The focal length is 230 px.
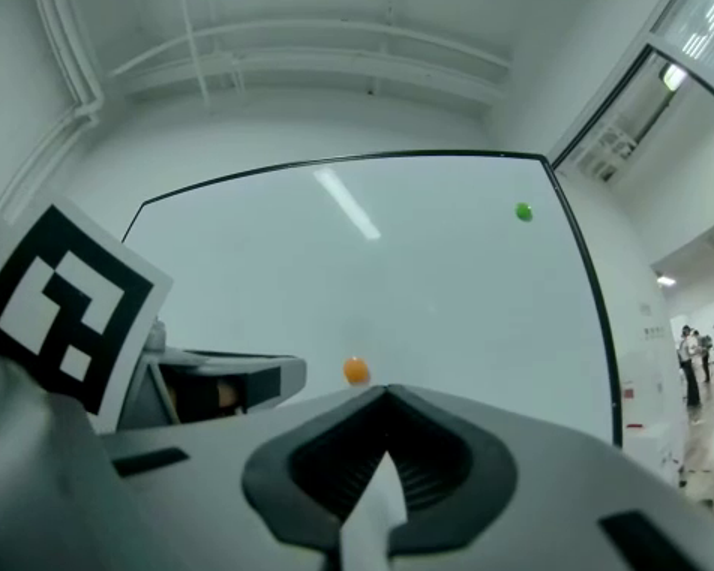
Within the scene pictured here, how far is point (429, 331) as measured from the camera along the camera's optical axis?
0.273 meters

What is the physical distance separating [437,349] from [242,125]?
6.286ft

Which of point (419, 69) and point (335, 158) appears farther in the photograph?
point (419, 69)

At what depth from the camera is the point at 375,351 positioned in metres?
0.280

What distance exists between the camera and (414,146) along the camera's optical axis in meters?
1.413

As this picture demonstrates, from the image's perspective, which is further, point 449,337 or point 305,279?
point 305,279

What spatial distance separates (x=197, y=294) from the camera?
381 millimetres

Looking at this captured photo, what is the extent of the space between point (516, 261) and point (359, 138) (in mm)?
1512

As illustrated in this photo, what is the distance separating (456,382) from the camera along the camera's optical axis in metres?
0.242

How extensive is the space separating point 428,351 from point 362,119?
1.824 meters

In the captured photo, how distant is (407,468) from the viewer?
86 mm

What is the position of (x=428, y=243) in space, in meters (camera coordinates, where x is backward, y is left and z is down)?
(-0.318, -0.105, -0.062)

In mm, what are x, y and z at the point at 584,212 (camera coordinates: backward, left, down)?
(-1381, -2037, -651)

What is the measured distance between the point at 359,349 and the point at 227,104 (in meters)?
2.251

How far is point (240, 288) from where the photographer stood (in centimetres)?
36.2

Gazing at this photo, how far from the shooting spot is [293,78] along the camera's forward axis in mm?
1560

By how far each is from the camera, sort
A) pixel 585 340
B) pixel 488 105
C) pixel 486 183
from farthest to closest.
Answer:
pixel 488 105
pixel 486 183
pixel 585 340

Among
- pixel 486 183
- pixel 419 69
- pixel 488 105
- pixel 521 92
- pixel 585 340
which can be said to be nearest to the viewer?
pixel 585 340

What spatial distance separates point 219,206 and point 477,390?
1.933 ft

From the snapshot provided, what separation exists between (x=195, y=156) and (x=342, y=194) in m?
1.509

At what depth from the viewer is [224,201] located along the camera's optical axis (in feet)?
1.524

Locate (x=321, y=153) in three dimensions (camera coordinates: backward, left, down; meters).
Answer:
(-1.314, 0.243, -0.835)

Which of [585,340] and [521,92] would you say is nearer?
[585,340]
